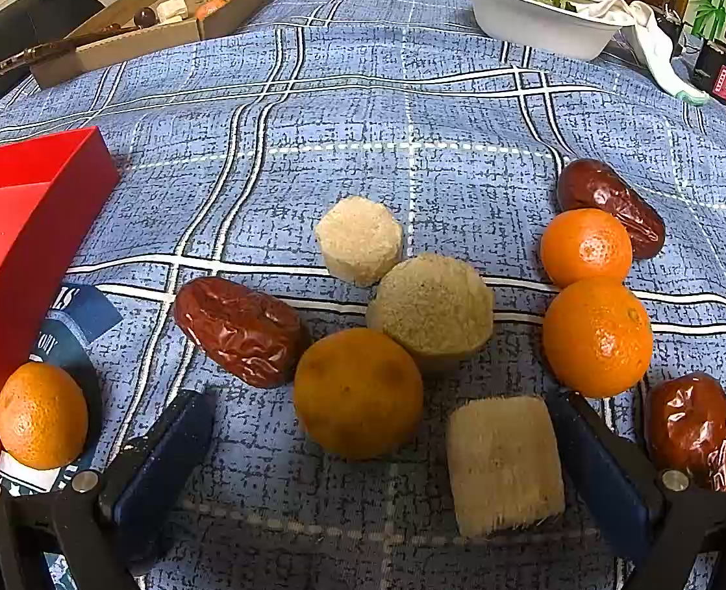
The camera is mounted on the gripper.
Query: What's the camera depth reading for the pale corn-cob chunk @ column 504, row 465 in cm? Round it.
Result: about 8 centimetres
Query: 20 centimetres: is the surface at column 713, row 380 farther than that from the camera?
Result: no
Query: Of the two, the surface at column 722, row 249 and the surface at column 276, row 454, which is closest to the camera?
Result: the surface at column 276, row 454
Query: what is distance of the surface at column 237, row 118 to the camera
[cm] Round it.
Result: about 18 centimetres
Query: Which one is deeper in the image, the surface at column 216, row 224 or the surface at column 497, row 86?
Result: the surface at column 497, row 86
